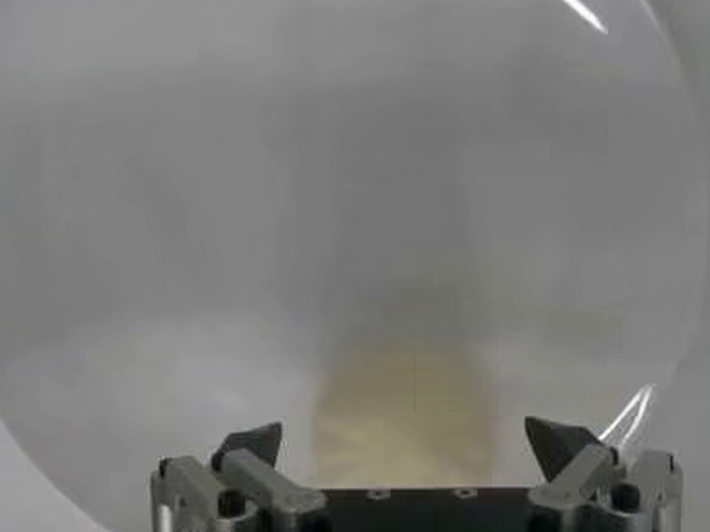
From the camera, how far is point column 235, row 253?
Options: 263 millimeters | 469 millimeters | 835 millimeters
263 millimeters

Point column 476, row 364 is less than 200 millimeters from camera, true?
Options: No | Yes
No

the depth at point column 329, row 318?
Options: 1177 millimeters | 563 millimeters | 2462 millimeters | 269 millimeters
269 millimeters

